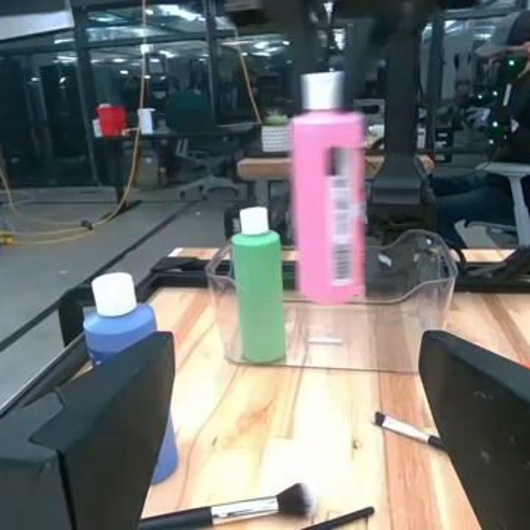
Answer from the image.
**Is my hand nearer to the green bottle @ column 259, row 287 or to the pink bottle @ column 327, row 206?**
The pink bottle.

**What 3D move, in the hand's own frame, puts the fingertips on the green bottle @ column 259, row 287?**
Left 1.4 cm, down 12.6 cm and forward 34.8 cm.

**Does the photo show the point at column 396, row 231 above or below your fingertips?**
Above.

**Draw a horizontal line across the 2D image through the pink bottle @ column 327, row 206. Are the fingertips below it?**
Yes.

